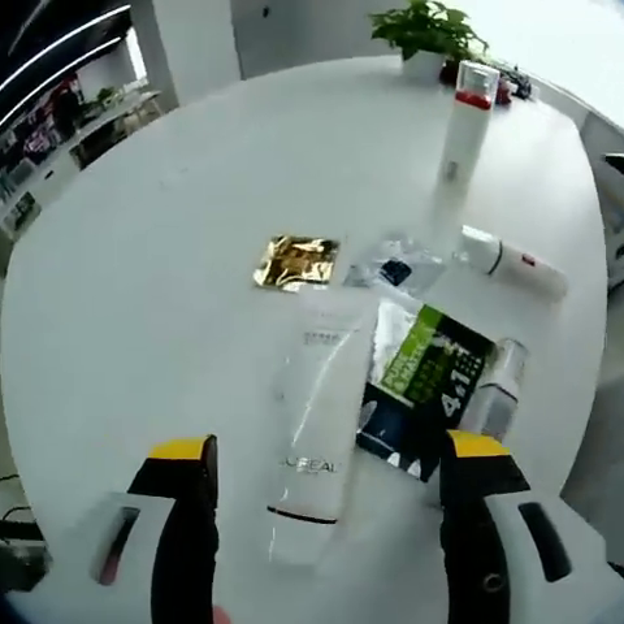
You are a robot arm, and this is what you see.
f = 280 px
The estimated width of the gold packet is 6.5 centimeters.
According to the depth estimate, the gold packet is 24.0 centimeters from the camera.
